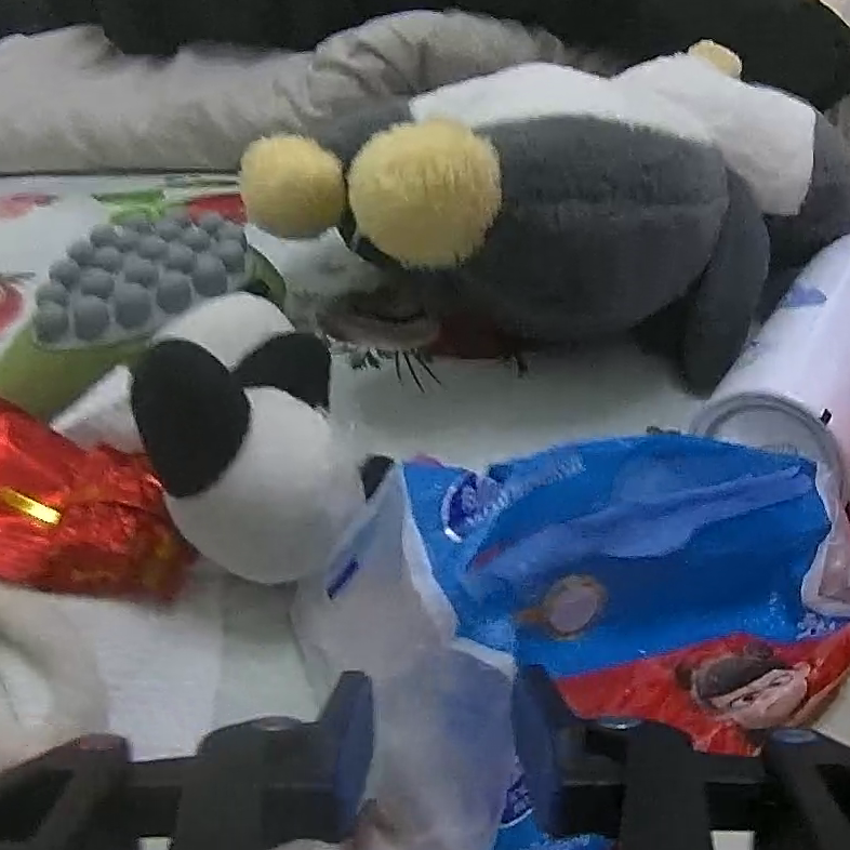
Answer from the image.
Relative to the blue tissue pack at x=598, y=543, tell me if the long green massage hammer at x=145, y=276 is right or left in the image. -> Left
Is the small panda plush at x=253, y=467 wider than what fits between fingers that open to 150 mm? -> No
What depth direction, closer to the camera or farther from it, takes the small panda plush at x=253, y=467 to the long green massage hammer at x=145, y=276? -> Farther
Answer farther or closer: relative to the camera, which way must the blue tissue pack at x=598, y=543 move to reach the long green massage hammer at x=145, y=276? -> Farther
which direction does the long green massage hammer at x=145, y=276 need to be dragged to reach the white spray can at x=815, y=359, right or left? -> Right
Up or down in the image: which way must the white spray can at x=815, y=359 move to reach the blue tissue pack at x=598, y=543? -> Down
